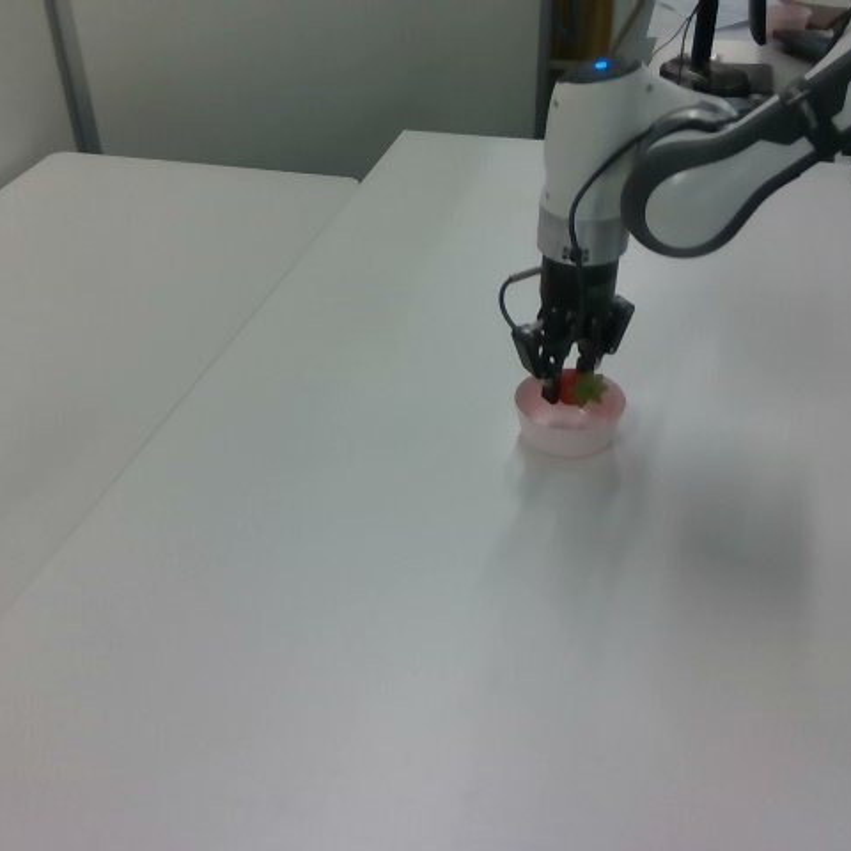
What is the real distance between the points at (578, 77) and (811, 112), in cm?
20.0
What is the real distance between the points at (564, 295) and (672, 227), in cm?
18.2
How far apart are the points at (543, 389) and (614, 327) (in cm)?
9.7
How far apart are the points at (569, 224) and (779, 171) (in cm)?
20.1
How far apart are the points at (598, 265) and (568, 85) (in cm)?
18.2
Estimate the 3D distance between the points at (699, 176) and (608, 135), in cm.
11.3
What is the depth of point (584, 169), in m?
0.96
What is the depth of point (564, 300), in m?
1.06
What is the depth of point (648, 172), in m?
0.88
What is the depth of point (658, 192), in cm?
87.4
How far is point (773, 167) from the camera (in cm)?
84.8
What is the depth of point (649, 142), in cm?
92.0
